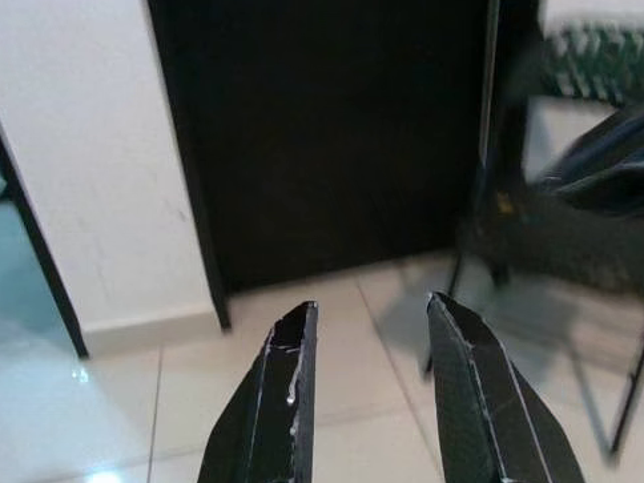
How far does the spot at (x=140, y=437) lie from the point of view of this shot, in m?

~1.064 meters

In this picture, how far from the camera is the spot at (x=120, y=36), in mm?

~925 millimeters

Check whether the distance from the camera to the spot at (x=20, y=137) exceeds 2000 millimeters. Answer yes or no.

no

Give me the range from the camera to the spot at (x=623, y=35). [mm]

~937 millimeters

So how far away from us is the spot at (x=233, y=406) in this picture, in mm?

~82 millimeters

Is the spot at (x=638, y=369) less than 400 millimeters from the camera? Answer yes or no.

no

